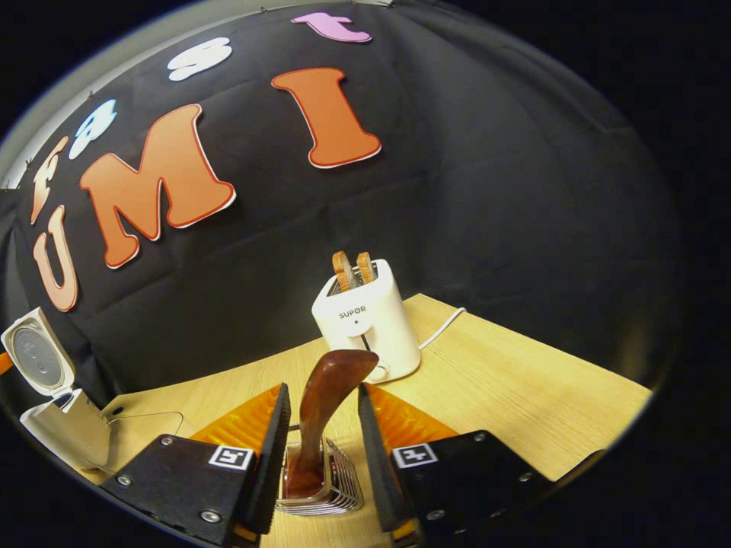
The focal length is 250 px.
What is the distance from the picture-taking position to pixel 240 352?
520mm

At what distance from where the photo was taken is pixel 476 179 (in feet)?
1.66

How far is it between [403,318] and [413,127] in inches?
19.95

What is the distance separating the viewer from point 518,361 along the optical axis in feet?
0.99

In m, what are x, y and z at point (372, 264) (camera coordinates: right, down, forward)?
(0.014, -0.020, 0.448)

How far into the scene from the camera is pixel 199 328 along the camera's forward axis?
1.530ft

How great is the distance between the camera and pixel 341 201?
1.628ft

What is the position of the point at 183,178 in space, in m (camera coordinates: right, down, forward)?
(-0.359, -0.232, 0.363)

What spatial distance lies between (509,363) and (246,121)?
2.290 ft

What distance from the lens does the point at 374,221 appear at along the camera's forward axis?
1.756 feet

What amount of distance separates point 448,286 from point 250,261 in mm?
513

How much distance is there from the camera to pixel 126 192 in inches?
12.26

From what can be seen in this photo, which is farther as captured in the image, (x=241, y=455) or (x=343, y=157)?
(x=343, y=157)

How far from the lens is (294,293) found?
523 mm

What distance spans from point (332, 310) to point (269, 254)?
0.811ft

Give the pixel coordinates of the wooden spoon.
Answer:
(320, 415)

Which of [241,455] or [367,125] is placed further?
[367,125]

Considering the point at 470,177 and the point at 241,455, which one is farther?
the point at 470,177
